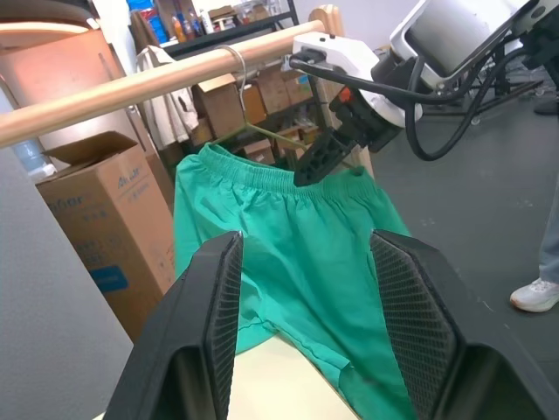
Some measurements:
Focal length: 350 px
Find the wooden rod and give the pixel. 132,87
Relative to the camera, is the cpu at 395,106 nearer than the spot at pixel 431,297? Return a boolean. This photo doesn't show any cpu.
Could you work out the distance between the spot at pixel 352,192 and the teal-green shorts at 297,237? 78 millimetres
